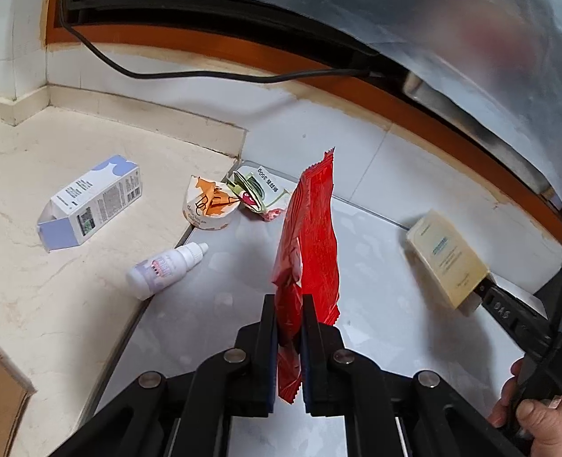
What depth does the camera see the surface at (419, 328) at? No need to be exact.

Its depth is about 23 cm.

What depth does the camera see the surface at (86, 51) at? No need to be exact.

Its depth is about 26 cm.

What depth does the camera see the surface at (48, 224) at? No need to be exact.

Its depth is about 16 cm.

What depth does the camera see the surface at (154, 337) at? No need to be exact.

Its depth is about 16 cm.

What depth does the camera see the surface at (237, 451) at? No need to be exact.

Its depth is about 13 cm.

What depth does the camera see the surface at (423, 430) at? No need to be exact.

Its depth is about 5 cm.

